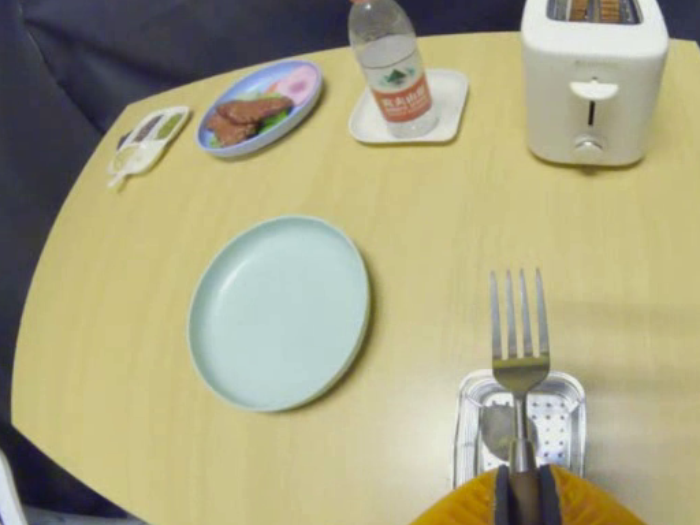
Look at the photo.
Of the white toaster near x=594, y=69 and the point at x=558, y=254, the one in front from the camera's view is the white toaster near x=594, y=69.
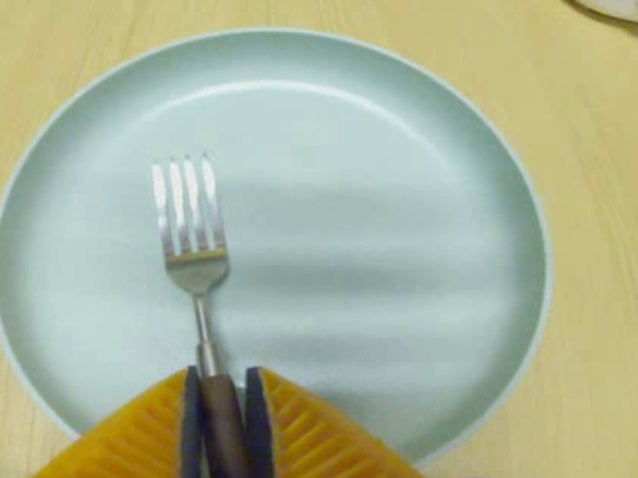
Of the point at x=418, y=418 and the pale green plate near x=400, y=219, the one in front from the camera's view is the point at x=418, y=418.
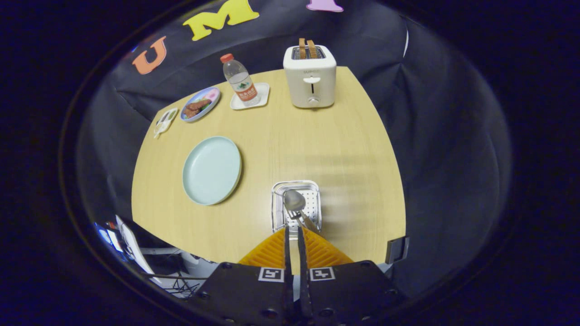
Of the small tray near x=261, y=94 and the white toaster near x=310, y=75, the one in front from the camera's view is the white toaster.
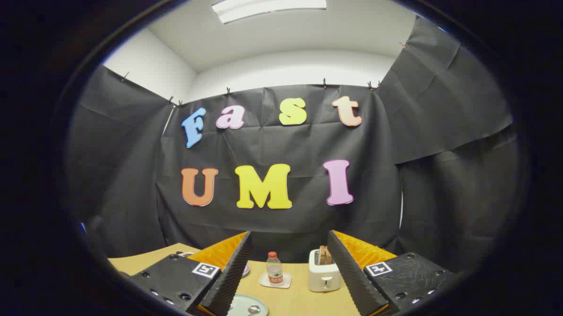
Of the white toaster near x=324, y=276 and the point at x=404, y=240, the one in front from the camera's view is the white toaster near x=324, y=276.
